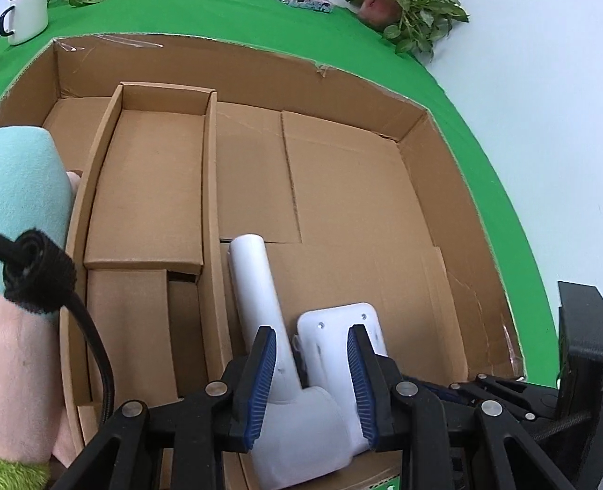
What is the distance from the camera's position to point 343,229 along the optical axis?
0.26m

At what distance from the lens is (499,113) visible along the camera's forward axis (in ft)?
1.80

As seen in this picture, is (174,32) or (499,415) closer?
(499,415)

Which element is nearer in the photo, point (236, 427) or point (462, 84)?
point (236, 427)

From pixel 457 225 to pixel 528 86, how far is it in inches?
21.23

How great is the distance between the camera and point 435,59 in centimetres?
67.0

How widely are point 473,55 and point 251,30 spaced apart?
23.68 inches

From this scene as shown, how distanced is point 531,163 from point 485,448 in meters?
0.72

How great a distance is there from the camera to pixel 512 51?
17.91 inches

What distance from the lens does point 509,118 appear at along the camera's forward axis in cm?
53.1

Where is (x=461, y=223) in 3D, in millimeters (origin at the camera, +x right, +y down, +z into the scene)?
(185, -27, 299)

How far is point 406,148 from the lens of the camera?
1.216 ft

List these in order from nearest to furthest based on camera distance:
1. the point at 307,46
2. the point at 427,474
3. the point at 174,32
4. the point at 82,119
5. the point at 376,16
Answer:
1. the point at 427,474
2. the point at 82,119
3. the point at 174,32
4. the point at 307,46
5. the point at 376,16

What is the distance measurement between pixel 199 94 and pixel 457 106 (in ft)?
2.41

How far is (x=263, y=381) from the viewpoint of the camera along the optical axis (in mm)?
85

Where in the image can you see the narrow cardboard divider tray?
(153, 187)

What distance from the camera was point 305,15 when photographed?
50.7 centimetres

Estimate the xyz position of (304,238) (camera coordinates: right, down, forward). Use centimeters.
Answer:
(0.3, -0.5, 23.6)
